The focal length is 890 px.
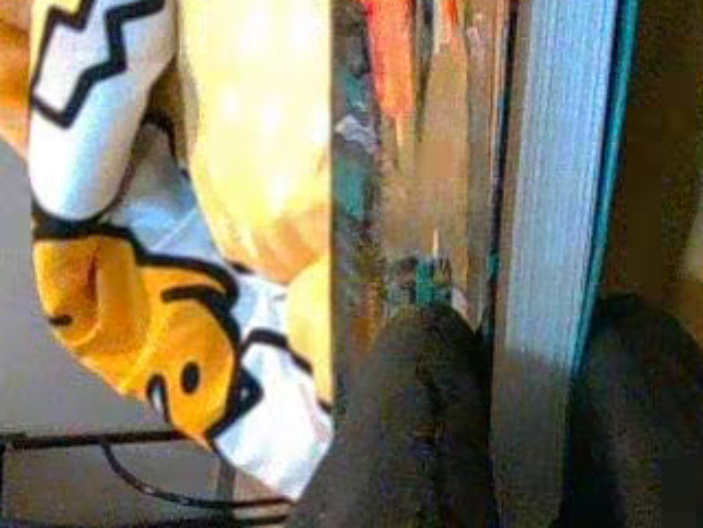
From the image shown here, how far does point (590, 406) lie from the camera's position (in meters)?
0.077

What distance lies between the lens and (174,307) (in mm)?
368

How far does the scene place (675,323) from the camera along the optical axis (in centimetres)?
8.8

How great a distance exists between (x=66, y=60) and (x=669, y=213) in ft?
0.933

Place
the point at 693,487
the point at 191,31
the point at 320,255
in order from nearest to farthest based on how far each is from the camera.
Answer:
the point at 693,487 < the point at 320,255 < the point at 191,31

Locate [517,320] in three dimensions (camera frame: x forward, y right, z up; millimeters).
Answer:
(79, 15, -5)

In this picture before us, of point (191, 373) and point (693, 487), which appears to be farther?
point (191, 373)

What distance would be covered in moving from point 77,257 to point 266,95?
154mm

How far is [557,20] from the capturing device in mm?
73

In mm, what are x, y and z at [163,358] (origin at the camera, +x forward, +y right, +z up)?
(367, -75, -38)

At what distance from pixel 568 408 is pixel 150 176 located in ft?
1.032

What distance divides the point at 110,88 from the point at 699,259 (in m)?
0.277

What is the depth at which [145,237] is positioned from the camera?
374 millimetres

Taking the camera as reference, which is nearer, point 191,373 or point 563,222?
point 563,222

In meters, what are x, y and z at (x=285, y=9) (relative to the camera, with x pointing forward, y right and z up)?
(0.235, -0.017, 0.066)

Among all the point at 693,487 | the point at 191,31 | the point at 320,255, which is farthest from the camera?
the point at 191,31

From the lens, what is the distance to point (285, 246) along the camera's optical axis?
0.257m

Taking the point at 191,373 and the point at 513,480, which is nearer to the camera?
the point at 513,480

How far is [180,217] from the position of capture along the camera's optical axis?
0.370m

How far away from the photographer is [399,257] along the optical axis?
0.158m

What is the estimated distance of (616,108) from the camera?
0.076 metres

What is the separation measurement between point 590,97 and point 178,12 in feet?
0.901

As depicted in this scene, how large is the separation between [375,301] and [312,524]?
121 mm
